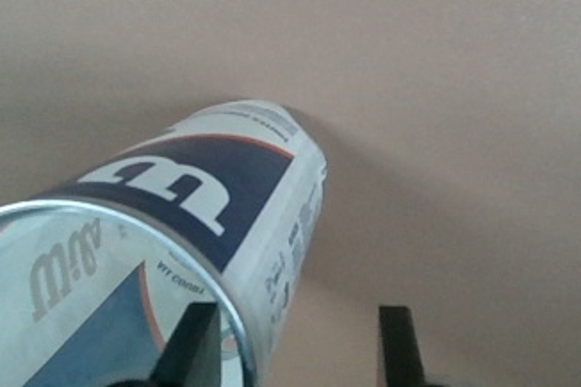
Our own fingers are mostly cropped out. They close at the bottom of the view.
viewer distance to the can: 19.1 cm
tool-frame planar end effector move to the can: left 6.9 cm, up 0.8 cm
